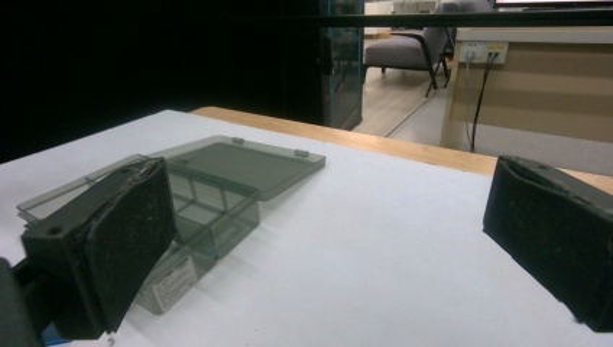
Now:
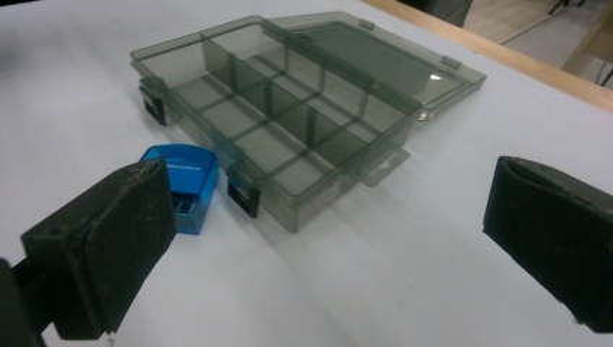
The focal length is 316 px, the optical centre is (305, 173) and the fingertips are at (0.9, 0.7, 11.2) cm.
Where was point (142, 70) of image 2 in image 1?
[27, 217]
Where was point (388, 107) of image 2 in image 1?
[238, 196]
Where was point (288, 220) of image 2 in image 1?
[150, 303]
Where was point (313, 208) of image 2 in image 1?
[170, 287]
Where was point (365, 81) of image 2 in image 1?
[218, 182]
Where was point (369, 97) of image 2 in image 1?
[225, 192]
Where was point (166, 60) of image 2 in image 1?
[54, 204]
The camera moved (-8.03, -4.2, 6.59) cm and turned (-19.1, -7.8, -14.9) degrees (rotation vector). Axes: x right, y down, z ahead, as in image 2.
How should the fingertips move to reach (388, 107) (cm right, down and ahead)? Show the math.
Match in image 1: (238, 196)
Lens distortion: small
Corrected for the turn = (238, 196) rotated by (19.1, 7.8, 14.9) degrees = (290, 77)
Shift in x = 290 − 388 = -98 px
Pixels from centre = 290 − 305 = -15 px
Depth = (focal length × move right − pixels from centre × move ahead) / shift = (316 × (-8.03) − (-15) × 6.59) / (-98) = (-2537.48 − (-98.85)) / (-98) = -2438.63 / (-98) = 24.9 cm
Right of the camera = (x − centre x) × depth / focal length = (388 − 305) × 24.9 / 316 = 6.5 cm
Down from the camera = (y − centre y) × depth / focal length = (107 − 173) × 24.9 / 316 = -5.2 cm
Offset = (right, down, depth) − fingertips = (6.5, -5.2, 24.9) − (0.9, 0.7, 11.2) = (5.6, -5.9, 13.7) cm
Between the fingers? no
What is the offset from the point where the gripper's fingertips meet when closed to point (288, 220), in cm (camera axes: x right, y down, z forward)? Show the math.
Match in image 1: (150, 303)
Lens distortion: small
Corrected for the turn = (150, 303) rotated by (19.1, 7.8, 14.9) degrees = (195, 155)
Shift in x = 195 − 288 = -93 px
Pixels from centre = 195 − 305 = -110 px
Depth = (focal length × move right − pixels from centre × move ahead) / shift = (316 × (-8.03) − (-110) × 6.59) / (-93) = (-2537.48 − (-724.9)) / (-93) = -1812.58 / (-93) = 19.5 cm
Right of the camera = (x − centre x) × depth / focal length = (288 − 305) × 19.5 / 316 = -1.0 cm
Down from the camera = (y − centre y) × depth / focal length = (220 − 173) × 19.5 / 316 = 2.9 cm
Offset = (right, down, depth) − fingertips = (-1.0, 2.9, 19.5) − (0.9, 0.7, 11.2) = (-1.9, 2.2, 8.3) cm
Between the fingers? no
